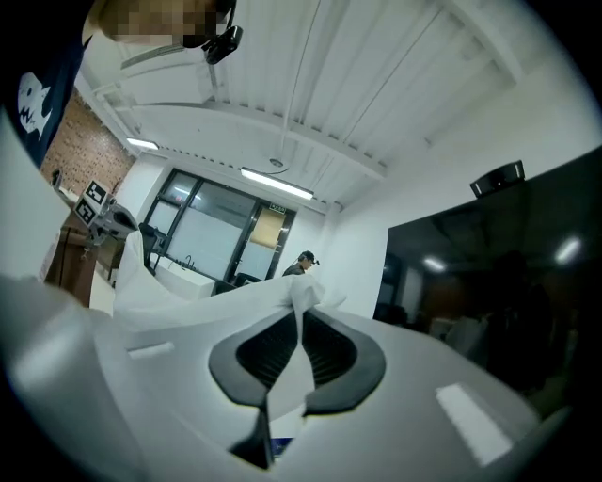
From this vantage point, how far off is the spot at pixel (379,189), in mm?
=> It's 1723mm away.
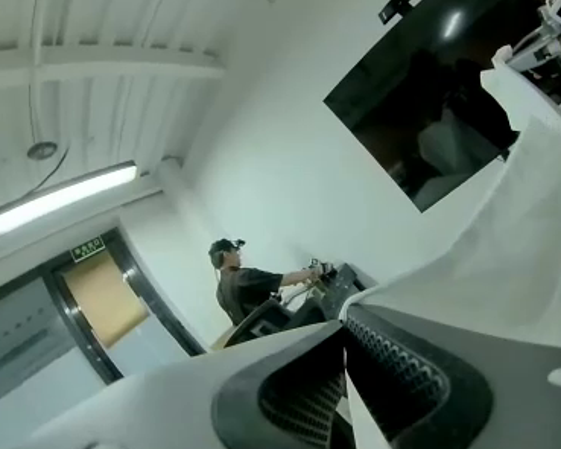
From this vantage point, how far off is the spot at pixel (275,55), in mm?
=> It's 1441mm away.
